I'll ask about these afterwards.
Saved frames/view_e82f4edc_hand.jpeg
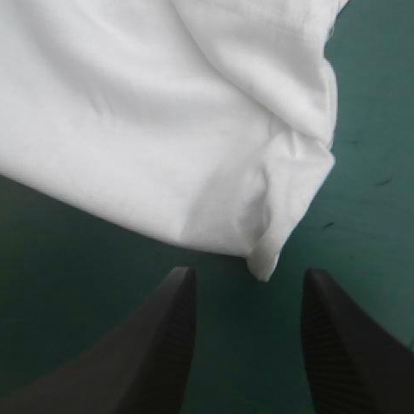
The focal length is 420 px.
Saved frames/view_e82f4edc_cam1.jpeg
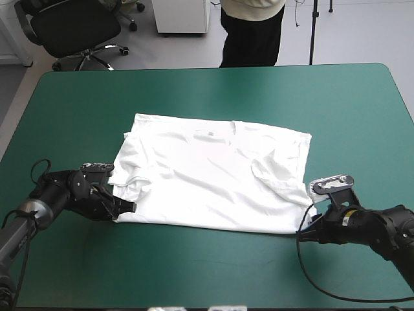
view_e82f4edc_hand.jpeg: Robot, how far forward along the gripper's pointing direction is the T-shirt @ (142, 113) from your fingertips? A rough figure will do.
4 in
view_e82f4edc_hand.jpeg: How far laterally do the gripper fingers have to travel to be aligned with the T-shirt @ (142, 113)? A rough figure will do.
Left by 2 in
